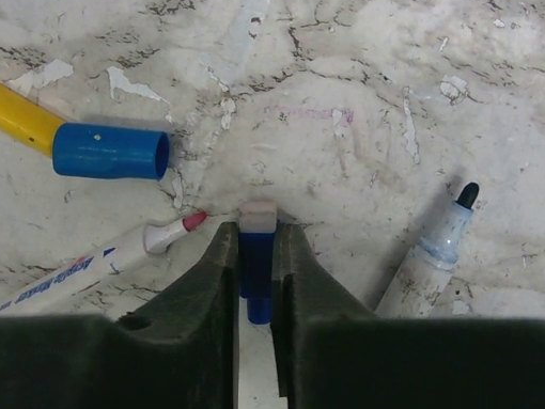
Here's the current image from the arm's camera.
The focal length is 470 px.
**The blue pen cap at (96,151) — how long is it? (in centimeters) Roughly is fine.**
approx. 3 centimeters

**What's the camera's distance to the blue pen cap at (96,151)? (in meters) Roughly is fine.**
approx. 0.13 meters

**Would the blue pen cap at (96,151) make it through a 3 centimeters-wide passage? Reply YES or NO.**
YES

